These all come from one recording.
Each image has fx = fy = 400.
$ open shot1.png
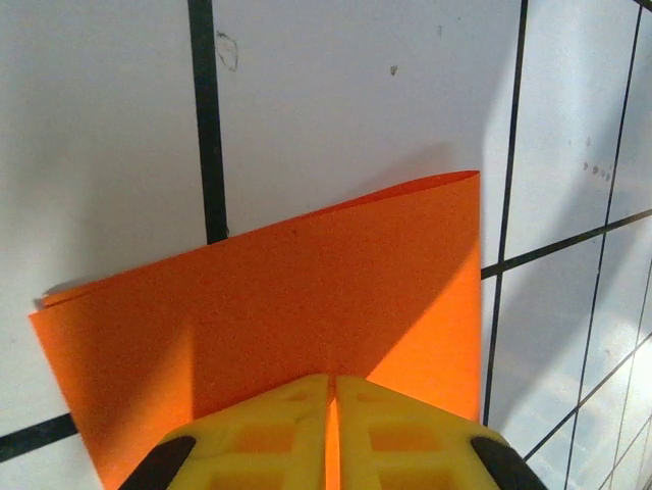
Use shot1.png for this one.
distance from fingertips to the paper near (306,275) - 3.1cm.
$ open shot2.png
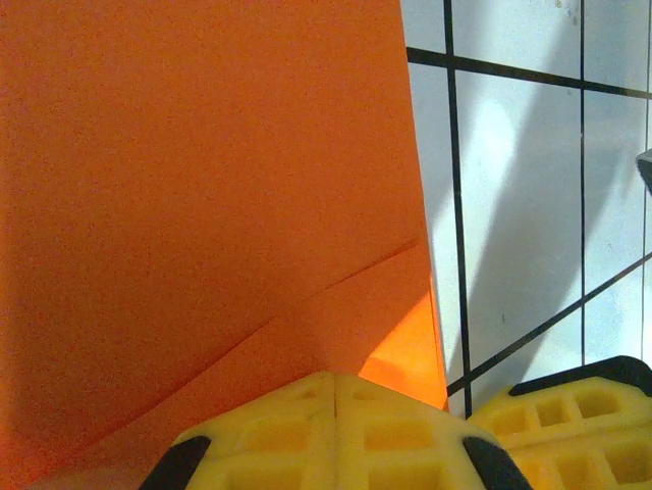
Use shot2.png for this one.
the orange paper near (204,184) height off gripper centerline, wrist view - Up: 5.0cm.
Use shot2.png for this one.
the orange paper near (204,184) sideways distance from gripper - Left: 2.3cm.
